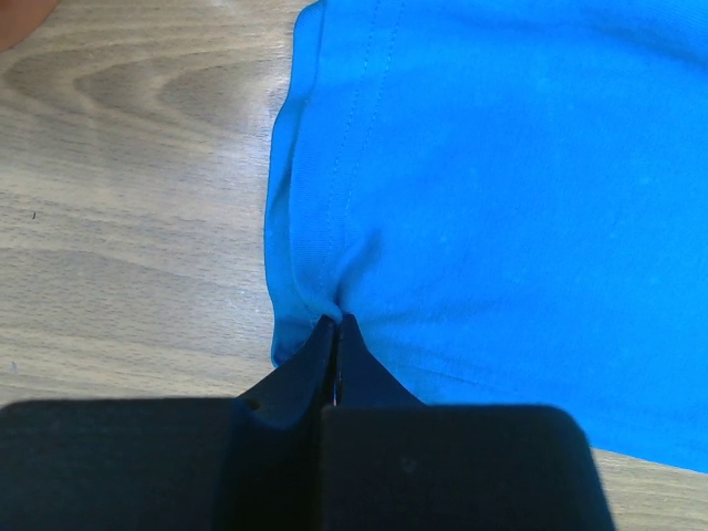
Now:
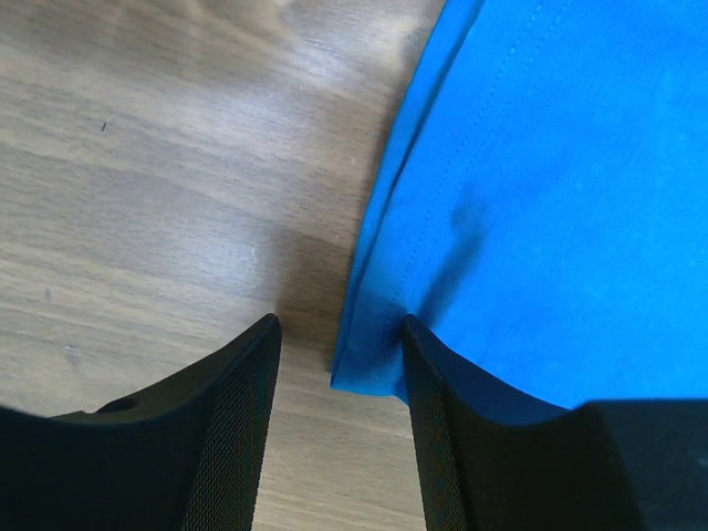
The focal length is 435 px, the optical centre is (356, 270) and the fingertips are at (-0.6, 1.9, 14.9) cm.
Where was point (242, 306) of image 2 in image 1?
[184, 358]
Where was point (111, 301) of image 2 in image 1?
[66, 366]
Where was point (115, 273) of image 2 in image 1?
[66, 341]
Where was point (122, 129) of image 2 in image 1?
[49, 216]
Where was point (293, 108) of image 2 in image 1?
[187, 174]
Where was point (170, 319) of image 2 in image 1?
[120, 376]
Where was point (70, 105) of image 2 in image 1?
[4, 202]
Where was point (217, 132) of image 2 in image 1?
[126, 205]
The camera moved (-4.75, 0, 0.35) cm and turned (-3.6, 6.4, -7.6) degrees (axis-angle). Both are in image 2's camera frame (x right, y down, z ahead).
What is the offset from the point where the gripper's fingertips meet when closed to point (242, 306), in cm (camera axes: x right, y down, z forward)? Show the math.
In image 1: (184, 358)
Lens distortion: small
Corrected for the turn = (184, 358) rotated by (3.6, -6.4, 7.6) degrees = (118, 306)
Disparity in x = 118 − 242 = -124 px
Pixels from centre = 118 − 356 = -238 px
Depth = (focal length × move right − pixels from centre × move ahead) / disparity = (435 × (-4.75) − (-238) × 0.35) / (-124) = (-2066.25 − (-83.3)) / (-124) = -1982.95 / (-124) = 16.0 cm
Right of the camera = (x − centre x) × depth / focal length = (242 − 356) × 16.0 / 435 = -4.2 cm
Down from the camera = (y − centre y) × depth / focal length = (306 − 270) × 16.0 / 435 = 1.3 cm
Offset = (right, down, depth) − fingertips = (-4.2, 1.3, 16.0) − (-0.6, 1.9, 14.9) = (-3.6, -0.6, 1.1) cm
Would closing now pinch that exact spot? maybe
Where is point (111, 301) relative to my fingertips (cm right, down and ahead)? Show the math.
In image 1: (66, 366)
Lens distortion: small
Corrected for the turn = (66, 366) rotated by (3.6, -6.4, 7.6) degrees = (-16, 299)
Disparity in x = -16 − 111 = -127 px
Pixels from centre = -16 − 356 = -372 px
Depth = (focal length × move right − pixels from centre × move ahead) / disparity = (435 × (-4.75) − (-372) × 0.35) / (-127) = (-2066.25 − (-130.2)) / (-127) = -1936.05 / (-127) = 15.2 cm
Right of the camera = (x − centre x) × depth / focal length = (111 − 356) × 15.2 / 435 = -8.6 cm
Down from the camera = (y − centre y) × depth / focal length = (301 − 270) × 15.2 / 435 = 1.1 cm
Offset = (right, down, depth) − fingertips = (-8.6, 1.1, 15.2) − (-0.6, 1.9, 14.9) = (-8.0, -0.8, 0.3) cm
Would closing now pinch that exact spot? no
